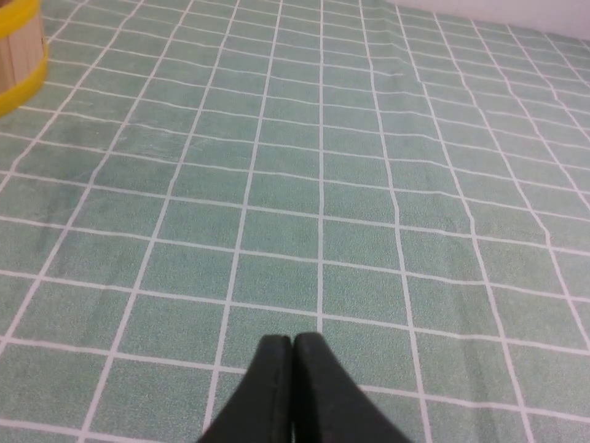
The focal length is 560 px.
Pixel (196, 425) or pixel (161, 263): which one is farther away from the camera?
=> pixel (161, 263)
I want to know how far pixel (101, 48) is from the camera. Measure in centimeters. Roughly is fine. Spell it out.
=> fifty centimetres
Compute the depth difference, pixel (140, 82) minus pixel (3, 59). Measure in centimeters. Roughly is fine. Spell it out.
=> nine centimetres
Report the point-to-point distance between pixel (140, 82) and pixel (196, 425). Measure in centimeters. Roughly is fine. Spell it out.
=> thirty-one centimetres
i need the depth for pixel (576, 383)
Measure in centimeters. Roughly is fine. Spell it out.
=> twenty-nine centimetres
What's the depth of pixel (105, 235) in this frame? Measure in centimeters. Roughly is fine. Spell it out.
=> thirty-two centimetres
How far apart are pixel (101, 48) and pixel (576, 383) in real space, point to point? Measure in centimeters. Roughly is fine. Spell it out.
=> forty-five centimetres
